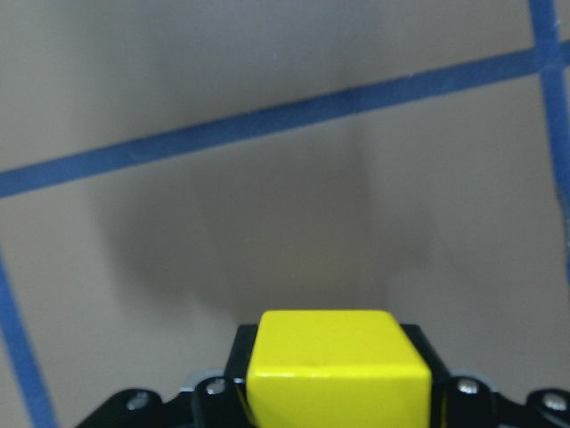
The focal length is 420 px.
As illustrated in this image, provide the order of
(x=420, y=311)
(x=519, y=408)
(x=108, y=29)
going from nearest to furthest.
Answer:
(x=519, y=408), (x=108, y=29), (x=420, y=311)

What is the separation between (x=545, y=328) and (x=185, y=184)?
164 millimetres

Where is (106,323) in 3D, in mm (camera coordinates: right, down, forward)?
(-76, 45, 170)

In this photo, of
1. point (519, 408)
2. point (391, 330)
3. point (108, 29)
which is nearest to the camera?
point (519, 408)

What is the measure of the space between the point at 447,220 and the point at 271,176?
0.243 feet

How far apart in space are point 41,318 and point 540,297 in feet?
0.684

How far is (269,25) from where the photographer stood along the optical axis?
6.24 inches

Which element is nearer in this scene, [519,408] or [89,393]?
[519,408]

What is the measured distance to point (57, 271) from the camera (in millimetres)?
167

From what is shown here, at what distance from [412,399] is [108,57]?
15.5 centimetres

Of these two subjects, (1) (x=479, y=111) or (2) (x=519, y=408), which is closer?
(2) (x=519, y=408)

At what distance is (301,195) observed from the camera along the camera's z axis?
16.6 cm

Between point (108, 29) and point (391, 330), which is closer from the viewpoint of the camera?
point (391, 330)

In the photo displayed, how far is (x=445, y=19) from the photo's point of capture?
0.160 meters

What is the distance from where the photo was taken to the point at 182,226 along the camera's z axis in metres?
0.166

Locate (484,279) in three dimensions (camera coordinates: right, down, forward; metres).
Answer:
(0.081, 0.028, 0.175)

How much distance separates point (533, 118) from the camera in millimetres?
167

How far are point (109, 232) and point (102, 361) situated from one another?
5.5 cm

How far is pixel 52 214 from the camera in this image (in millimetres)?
164

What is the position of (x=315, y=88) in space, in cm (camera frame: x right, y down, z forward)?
(0.9, -4.8, 16.2)

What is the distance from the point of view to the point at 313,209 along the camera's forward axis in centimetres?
16.7

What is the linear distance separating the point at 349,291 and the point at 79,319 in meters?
0.111

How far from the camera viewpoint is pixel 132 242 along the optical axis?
166 millimetres
